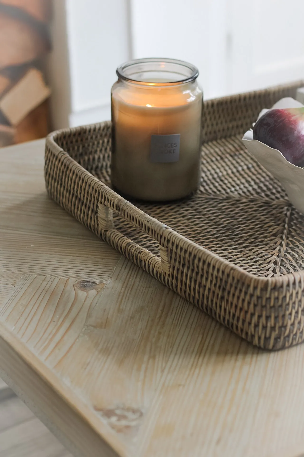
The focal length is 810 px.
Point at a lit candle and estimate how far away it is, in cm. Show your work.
Position in the image: (156, 130)
Endpoints: (155, 200), (157, 59)
Size in the image = √((157 - 155)² + (200 - 59)²) = 141 px
Physical size ≈ 14.8 cm
Distance = focal length · physical size / size in the image = 810 · 14.8 / 141 = 85.0 cm
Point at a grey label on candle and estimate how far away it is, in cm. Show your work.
Position in the image: (165, 148)
Endpoints: (150, 156), (180, 140)
Size in the image = √((180 - 150)² + (156 - 140)²) = 34 px
Physical size ≈ 3.6 cm
Distance = focal length · physical size / size in the image = 810 · 3.6 / 34 = 85.8 cm
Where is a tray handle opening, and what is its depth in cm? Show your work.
Position in the image: (111, 226)
Endpoints: (98, 211), (170, 261)
Size in the image = √((170 - 98)² + (261 - 211)²) = 88 px
Physical size ≈ 8.8 cm
Distance = focal length · physical size / size in the image = 810 · 8.8 / 88 = 81.0 cm
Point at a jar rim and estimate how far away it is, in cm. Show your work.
Position in the image: (162, 64)
Endpoints: (116, 71), (198, 72)
Size in the image = √((198 - 116)² + (72 - 71)²) = 82 px
Physical size ≈ 8.8 cm
Distance = focal length · physical size / size in the image = 810 · 8.8 / 82 = 86.9 cm
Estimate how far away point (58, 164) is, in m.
0.87
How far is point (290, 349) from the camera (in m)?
0.71
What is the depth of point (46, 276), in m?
0.79
